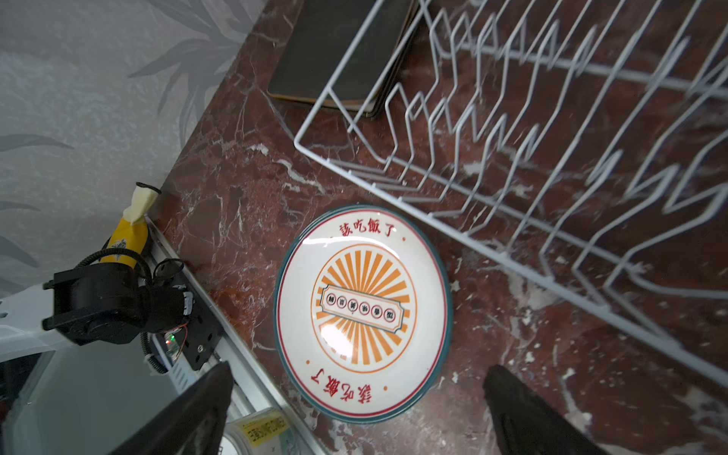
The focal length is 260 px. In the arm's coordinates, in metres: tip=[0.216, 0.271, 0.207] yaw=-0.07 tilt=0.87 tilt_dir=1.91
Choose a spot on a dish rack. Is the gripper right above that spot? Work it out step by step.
Dish rack: pixel (580, 52)
Spot straight below the gripper: (428, 339)
Gap right in the image: about 0.174 m
Gap up in the image: about 0.260 m
Image right, in the arm's axes = (cos(yaw), sin(yaw)) = (cos(-0.07), sin(-0.07)) = (0.998, -0.070)
Image up, in the arm's axes = (-sin(yaw), cos(yaw)) = (0.070, 0.998)
Move = gap right * image right + gap up * image up = 0.174 * (0.998, -0.070) + 0.260 * (0.070, 0.998) = (0.192, 0.247) m
Target = tip + move = (0.216, 0.271) + (0.192, 0.247) = (0.408, 0.518) m
Distance to move = sqrt(0.192^2 + 0.247^2) = 0.313 m
Lined up (within 0.02 m)? 0.313 >= 0.02, so no
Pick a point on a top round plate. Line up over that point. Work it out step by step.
Top round plate: pixel (362, 289)
Spot straight below the gripper: (428, 339)
Gap right in the image: about -0.071 m
Gap up in the image: about 0.047 m
Image right, in the arm's axes = (cos(yaw), sin(yaw)) = (cos(-0.07), sin(-0.07)) = (0.998, -0.070)
Image up, in the arm's axes = (-sin(yaw), cos(yaw)) = (0.070, 0.998)
Move = gap right * image right + gap up * image up = -0.071 * (0.998, -0.070) + 0.047 * (0.070, 0.998) = (-0.068, 0.052) m
Target = tip + move = (0.216, 0.271) + (-0.068, 0.052) = (0.148, 0.323) m
Distance to move = sqrt((-0.068)^2 + 0.052^2) = 0.086 m
Lined up before the move (within 0.02 m)? 0.086 >= 0.02, so no
